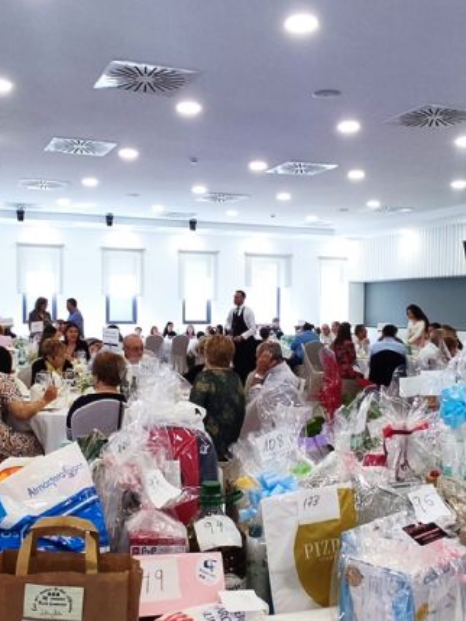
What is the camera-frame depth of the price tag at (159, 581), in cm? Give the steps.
Edge pixels: (159, 554), (159, 602)
Actual size across the view ≈ 8.4 cm
Apparent size = 602 − 554 = 48 px
Focal length ≈ 740 px
Depth = focal length × actual size / apparent size = 740 × 8.4 / 48 = 129.5 cm
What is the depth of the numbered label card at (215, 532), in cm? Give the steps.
Edge pixels: (193, 532), (240, 532)
Actual size across the view ≈ 9.2 cm
Apparent size = 240 − 193 = 47 px
Depth = focal length × actual size / apparent size = 740 × 9.2 / 47 = 144.9 cm
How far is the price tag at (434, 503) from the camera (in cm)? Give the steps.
Edge pixels: (415, 487), (444, 527)
Actual size across the view ≈ 9.8 cm
Apparent size = √((444 − 415)² + (527 − 487)²) = 49 px
Depth = focal length × actual size / apparent size = 740 × 9.8 / 49 = 148.0 cm
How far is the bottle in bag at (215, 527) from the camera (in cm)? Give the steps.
Edge pixels: (201, 485), (242, 587)
Actual size across the view ≈ 21.9 cm
Apparent size = √((242 − 201)² + (587 − 485)²) = 110 px
Depth = focal length × actual size / apparent size = 740 × 21.9 / 110 = 147.3 cm
